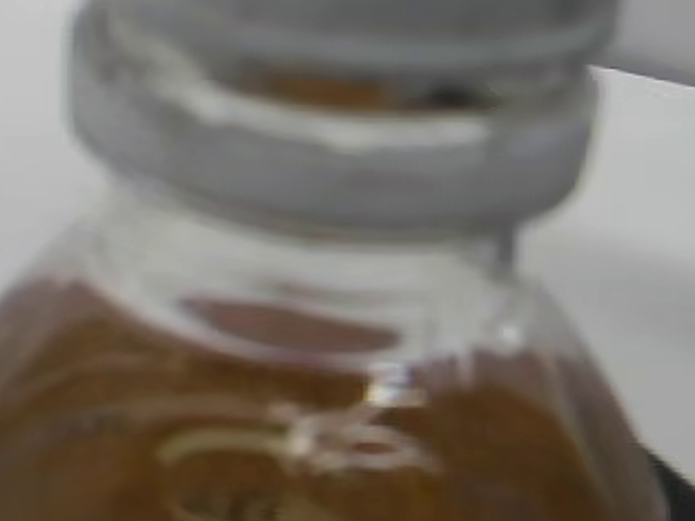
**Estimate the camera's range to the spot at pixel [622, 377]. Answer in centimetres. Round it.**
Approx. 39 centimetres.

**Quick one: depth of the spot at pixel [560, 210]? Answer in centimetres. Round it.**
Approx. 49 centimetres.

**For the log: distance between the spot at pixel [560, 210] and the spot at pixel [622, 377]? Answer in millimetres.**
Approx. 114 millimetres.

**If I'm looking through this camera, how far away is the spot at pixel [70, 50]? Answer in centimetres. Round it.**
Approx. 56 centimetres.

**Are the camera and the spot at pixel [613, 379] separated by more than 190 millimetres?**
Yes.

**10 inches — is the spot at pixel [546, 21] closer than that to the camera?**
No.

